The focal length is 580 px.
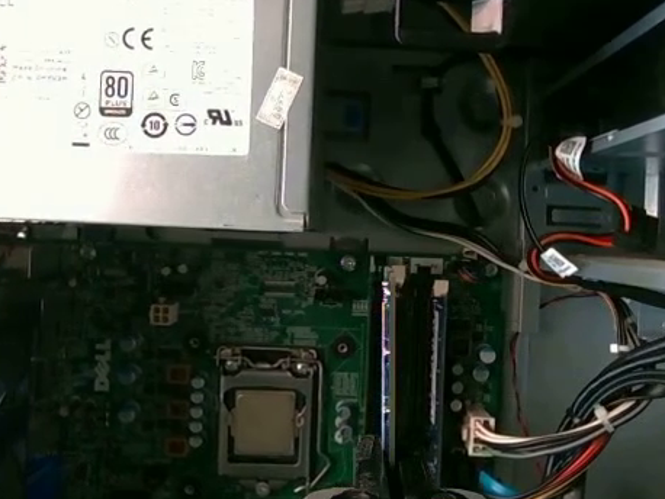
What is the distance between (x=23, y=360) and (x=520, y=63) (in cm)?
27.1

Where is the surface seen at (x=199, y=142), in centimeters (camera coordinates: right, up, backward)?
(-3.5, 2.8, -15.1)

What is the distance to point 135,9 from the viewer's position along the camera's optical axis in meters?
0.15

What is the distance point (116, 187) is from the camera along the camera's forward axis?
0.15 m

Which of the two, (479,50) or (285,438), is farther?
(285,438)

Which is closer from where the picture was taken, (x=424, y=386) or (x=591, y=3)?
(x=591, y=3)

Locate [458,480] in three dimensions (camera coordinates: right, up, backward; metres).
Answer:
(0.062, -0.114, -0.282)

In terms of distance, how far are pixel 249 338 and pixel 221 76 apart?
171 millimetres

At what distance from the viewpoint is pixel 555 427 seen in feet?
1.01

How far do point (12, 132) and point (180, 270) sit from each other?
138 millimetres

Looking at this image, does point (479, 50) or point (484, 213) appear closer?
point (479, 50)

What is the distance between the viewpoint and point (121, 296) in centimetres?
29.5

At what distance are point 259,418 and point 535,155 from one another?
0.636ft

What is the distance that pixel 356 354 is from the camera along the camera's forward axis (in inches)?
11.61

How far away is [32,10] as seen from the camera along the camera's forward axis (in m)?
0.15

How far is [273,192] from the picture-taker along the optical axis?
15.1 centimetres

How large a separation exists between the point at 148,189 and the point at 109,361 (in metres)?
0.17

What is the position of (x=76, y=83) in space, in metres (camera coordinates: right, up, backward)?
(-0.067, 0.044, -0.151)

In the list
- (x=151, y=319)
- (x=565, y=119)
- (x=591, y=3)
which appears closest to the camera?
(x=591, y=3)

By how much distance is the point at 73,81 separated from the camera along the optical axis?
0.496 feet

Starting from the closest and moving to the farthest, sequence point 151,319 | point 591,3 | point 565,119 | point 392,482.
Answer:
1. point 392,482
2. point 591,3
3. point 565,119
4. point 151,319

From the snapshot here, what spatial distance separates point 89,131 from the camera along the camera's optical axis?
0.497 ft

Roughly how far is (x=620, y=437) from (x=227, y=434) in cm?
21.6
